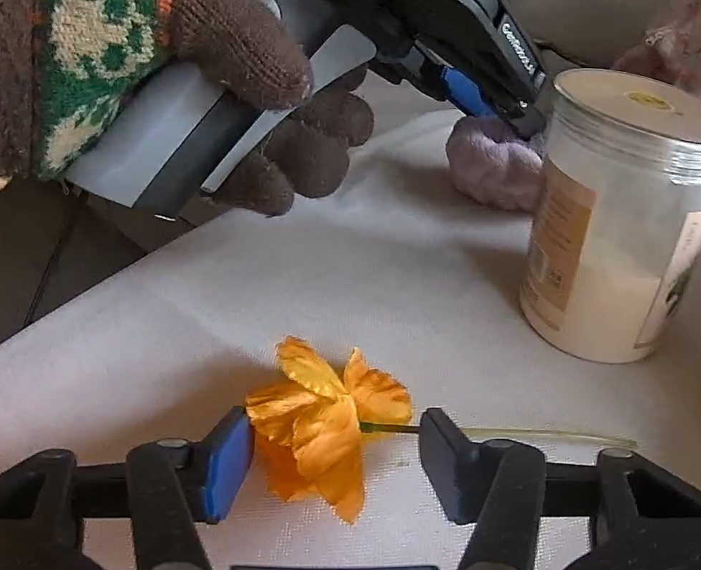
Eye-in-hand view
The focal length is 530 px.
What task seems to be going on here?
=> Someone seems to be using hand-held grippers to pick up items from a cloth-covered surface.
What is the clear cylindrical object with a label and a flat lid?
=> A lidded jar
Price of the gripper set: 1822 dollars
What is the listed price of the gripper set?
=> 1822 dollars
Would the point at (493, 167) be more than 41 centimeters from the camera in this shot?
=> Nope.
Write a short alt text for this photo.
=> Gripper jaws sit on either side of an artificial flower on a pale cloth, with a gloved hand holding another gripper behind.
